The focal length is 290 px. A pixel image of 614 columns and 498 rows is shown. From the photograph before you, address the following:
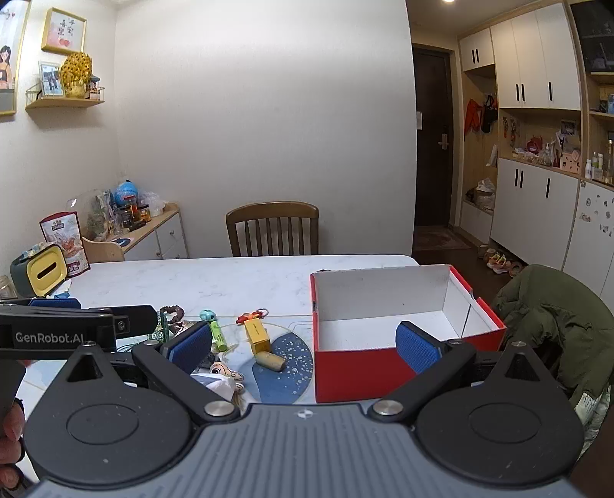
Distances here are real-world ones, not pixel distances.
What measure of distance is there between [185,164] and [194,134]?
0.558 ft

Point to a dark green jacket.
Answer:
(557, 326)

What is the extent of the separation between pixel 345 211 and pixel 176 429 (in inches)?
58.88

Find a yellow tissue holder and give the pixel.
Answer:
[44, 274]

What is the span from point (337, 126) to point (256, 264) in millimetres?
883

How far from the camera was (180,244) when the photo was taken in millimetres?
1469

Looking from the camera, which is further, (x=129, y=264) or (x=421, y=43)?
(x=421, y=43)

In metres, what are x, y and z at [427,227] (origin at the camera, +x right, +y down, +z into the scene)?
(1.458, -0.326, 3.168)

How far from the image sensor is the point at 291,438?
0.047 metres

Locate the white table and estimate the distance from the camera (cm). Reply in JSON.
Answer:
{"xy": [200, 280], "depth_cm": 74.9}

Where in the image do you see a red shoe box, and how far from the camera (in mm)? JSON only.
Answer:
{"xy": [357, 368], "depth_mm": 344}

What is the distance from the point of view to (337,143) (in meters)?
1.354

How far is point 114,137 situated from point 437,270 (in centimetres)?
165.5

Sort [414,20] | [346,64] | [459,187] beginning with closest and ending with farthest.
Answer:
[346,64] < [414,20] < [459,187]

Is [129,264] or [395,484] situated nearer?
[395,484]

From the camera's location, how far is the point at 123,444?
0.037m

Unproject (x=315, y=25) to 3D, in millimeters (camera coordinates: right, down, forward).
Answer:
(55, -1150, 1095)

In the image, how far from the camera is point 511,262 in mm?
2071

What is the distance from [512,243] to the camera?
6.681 feet

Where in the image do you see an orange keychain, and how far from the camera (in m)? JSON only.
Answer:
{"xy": [251, 316], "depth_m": 0.566}

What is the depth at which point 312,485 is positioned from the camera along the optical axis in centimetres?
3.5

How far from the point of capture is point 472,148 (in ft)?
8.568

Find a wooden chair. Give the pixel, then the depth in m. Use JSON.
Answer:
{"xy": [274, 212], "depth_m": 1.378}
